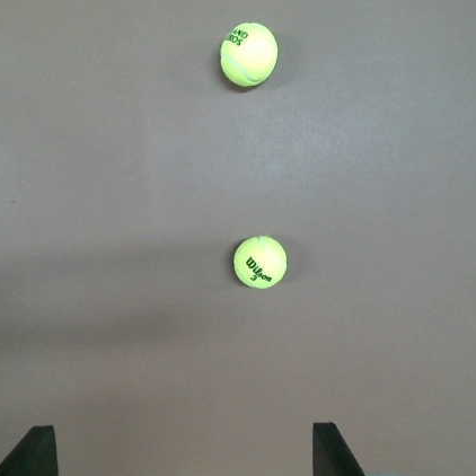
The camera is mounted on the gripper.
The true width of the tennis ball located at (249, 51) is 66 mm.
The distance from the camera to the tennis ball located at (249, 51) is 493 mm.
